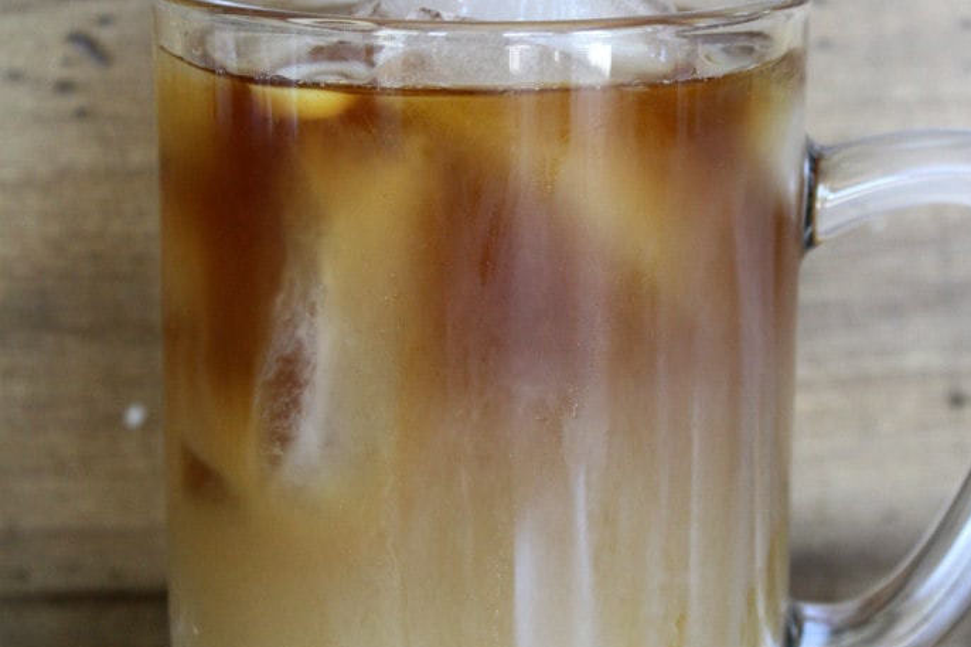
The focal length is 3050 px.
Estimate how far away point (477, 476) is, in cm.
36.6
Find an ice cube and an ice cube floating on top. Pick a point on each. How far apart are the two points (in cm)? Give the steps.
Ice cube: at (347, 317), depth ≈ 36.5 cm
Ice cube floating on top: at (507, 2), depth ≈ 37.1 cm
Difference across the image ≈ 4.3 cm
Depth difference = 37.1 - 36.5 = 0.6 cm
Total distance = √(difference across the image² + depth difference²) = √(4.3² + 0.6²) = 4.3 cm
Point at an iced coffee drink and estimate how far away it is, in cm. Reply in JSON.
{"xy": [476, 442], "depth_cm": 36.5}
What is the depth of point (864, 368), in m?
0.465
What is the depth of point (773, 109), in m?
0.381
